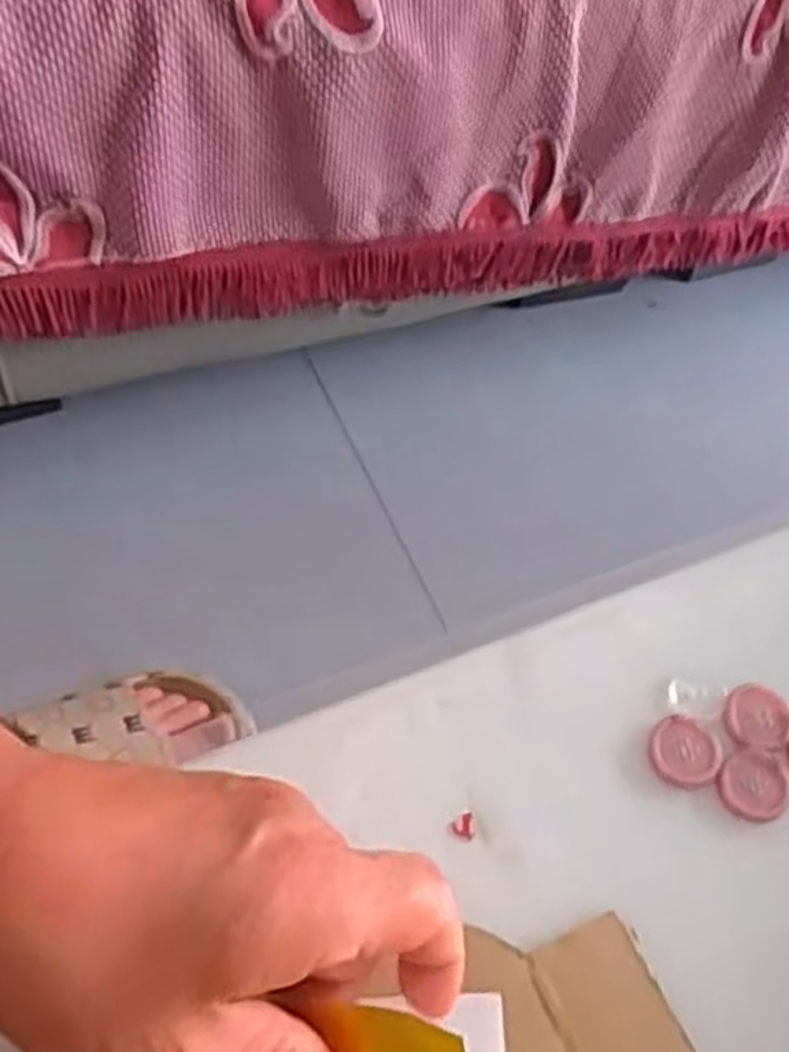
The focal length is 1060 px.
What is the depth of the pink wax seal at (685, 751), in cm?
36.8
